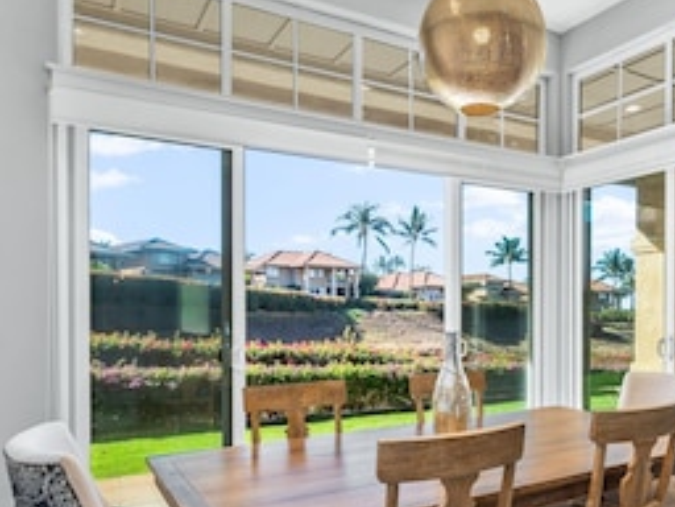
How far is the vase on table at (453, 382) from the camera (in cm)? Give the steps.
Endpoints: (453, 331), (453, 433)
Physical size ≈ 36.7 cm
Size in the image = 433 − 331 = 102 px
Focal length ≈ 630 px
Distance = focal length × physical size ÷ size in the image = 630 × 36.7 ÷ 102 = 226.7 cm
